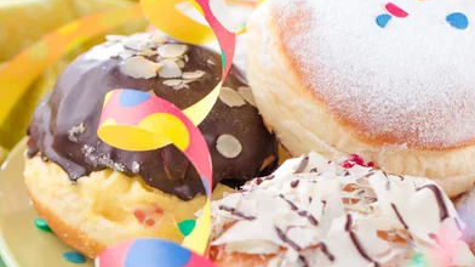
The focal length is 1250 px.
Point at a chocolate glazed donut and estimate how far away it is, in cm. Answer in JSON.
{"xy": [166, 81], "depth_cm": 42.5}
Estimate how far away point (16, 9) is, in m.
0.52
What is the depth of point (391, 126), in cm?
41.0
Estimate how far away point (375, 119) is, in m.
0.41
